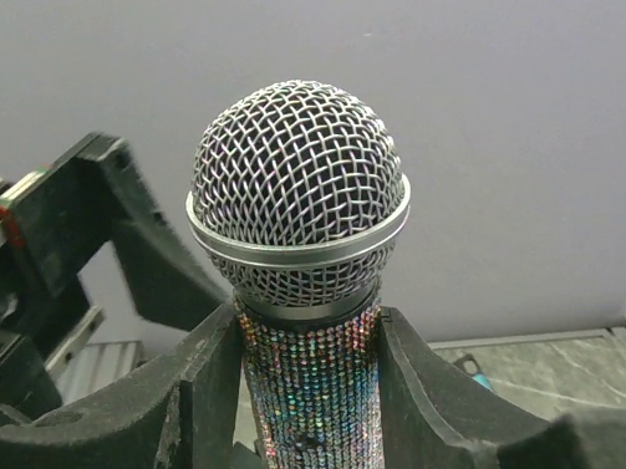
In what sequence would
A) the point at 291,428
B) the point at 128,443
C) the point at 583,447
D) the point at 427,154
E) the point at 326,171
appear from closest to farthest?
1. the point at 583,447
2. the point at 128,443
3. the point at 326,171
4. the point at 291,428
5. the point at 427,154

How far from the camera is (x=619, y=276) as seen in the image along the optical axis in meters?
0.746

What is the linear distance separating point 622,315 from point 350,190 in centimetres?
83.7

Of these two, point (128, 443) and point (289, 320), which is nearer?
point (128, 443)

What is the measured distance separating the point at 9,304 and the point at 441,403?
20.7 cm

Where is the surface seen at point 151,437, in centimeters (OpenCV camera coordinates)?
(-2.1, 2.6, 6.9)

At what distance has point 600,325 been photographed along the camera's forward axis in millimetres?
801

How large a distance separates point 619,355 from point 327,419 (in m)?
0.727

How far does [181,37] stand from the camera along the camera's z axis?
1.650 feet

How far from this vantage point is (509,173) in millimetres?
623

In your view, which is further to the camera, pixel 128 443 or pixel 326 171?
pixel 326 171

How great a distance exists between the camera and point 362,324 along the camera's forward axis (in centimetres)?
12.9

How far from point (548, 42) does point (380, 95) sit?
174mm

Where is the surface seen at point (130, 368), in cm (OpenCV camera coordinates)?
(-24.1, 17.8, 71.4)

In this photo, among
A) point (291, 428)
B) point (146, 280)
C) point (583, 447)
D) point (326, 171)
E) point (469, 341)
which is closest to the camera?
point (583, 447)

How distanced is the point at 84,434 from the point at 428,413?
0.045m

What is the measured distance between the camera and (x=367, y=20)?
0.506 m

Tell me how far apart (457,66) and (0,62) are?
0.431 m

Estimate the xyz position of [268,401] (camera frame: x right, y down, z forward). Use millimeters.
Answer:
(-12, 44, 142)

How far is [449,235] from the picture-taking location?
0.670m

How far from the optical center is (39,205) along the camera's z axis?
0.727 ft

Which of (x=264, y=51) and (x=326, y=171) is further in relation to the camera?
(x=264, y=51)

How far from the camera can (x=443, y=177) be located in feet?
2.026
